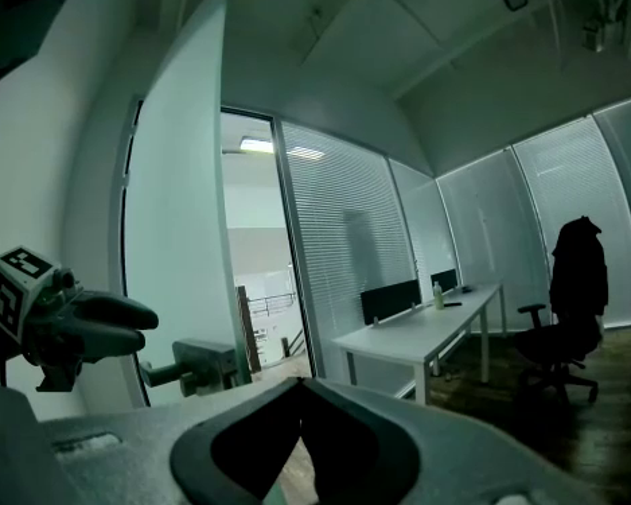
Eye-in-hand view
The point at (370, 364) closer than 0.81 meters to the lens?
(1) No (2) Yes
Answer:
(1)
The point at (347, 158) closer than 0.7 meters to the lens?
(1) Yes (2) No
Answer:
(2)
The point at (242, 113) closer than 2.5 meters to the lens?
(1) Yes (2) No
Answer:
(1)
